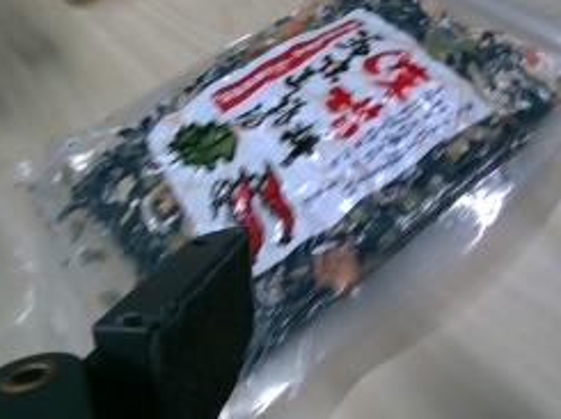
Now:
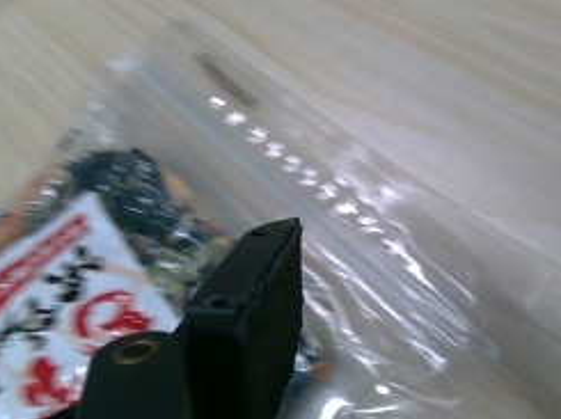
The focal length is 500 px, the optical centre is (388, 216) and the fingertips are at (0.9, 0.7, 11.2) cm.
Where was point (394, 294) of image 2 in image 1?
out of view
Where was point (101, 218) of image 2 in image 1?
[373, 19]
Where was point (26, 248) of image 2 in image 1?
[313, 34]
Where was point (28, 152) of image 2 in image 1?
[286, 1]
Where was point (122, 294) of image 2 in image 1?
[400, 51]
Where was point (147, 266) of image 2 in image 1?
[417, 39]
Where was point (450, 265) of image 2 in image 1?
out of view
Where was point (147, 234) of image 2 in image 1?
[415, 24]
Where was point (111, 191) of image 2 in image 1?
[376, 7]
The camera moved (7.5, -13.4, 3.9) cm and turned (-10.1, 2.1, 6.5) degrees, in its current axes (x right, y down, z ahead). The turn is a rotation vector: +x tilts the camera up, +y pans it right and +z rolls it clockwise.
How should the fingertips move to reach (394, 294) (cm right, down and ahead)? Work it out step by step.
Match in image 1: out of view, so can't triangulate
Depth ≈ 15.6 cm
Right of the camera = (x − centre x) × depth ÷ focal length = (394 − 388) × 15.6 ÷ 500 = 0.2 cm
Down from the camera = (y − centre y) × depth ÷ focal length = (294 − 216) × 15.6 ÷ 500 = 2.4 cm
Offset = (right, down, depth) − fingertips = (0.2, 2.4, 15.6) − (0.9, 0.7, 11.2) = (-0.7, 1.7, 4.4) cm
Between the fingers? no
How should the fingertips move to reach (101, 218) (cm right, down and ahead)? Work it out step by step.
Match in image 1: (373, 19)
Lens distortion: small
With the camera's turn undone = (373, 19) rotated by (10.1, -2.1, -6.5) degrees = (323, -88)
Shift in y = -88 − 218 = -306 px
Pixels from centre = -88 − 216 = -304 px
Depth = (focal length × move down − pixels from centre × move ahead) ÷ shift = (500 × (-13.4) − (-304) × 3.9) ÷ (-306) = (-6700 − (-1185.6)) ÷ (-306) = -5514.4 ÷ (-306) = 18.0 cm
Right of the camera = (x − centre x) × depth ÷ focal length = (101 − 388) × 18.0 ÷ 500 = -10.3 cm
Down from the camera = (y − centre y) × depth ÷ focal length = (218 − 216) × 18.0 ÷ 500 = 0.1 cm
Offset = (right, down, depth) − fingertips = (-10.3, 0.1, 18.0) − (0.9, 0.7, 11.2) = (-11.2, -0.6, 6.8) cm
Between the fingers? no
